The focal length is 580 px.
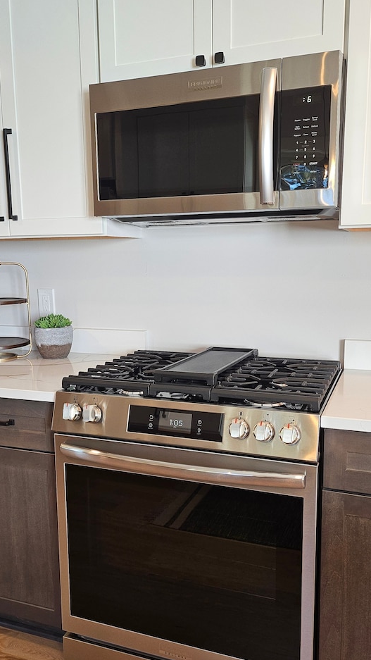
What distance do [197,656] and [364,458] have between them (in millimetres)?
767

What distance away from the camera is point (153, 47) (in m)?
1.86

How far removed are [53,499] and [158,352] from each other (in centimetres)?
68

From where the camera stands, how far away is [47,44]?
201cm

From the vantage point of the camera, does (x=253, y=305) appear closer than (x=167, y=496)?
No

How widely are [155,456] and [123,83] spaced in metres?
1.18

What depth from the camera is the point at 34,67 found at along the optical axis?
6.71 feet

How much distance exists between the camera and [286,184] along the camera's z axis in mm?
1721

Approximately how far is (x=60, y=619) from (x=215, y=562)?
65 centimetres

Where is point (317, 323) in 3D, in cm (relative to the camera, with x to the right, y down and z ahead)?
(47, -2, 209)

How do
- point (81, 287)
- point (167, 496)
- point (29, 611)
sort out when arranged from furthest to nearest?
point (81, 287) > point (29, 611) > point (167, 496)

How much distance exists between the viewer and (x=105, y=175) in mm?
1950

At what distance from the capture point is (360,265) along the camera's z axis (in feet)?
6.59

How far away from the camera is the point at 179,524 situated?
5.32 feet

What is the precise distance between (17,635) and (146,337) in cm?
120

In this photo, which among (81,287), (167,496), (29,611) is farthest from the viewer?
(81,287)

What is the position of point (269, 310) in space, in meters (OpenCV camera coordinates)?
(0.31, -0.07, 2.15)

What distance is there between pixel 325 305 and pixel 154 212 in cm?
69

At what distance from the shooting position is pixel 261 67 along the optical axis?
1.71 metres

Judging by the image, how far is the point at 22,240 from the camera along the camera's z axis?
97.5 inches

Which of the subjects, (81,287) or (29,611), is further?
(81,287)

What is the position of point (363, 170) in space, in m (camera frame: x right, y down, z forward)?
(0.51, -0.45, 1.68)

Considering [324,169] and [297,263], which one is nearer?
[324,169]
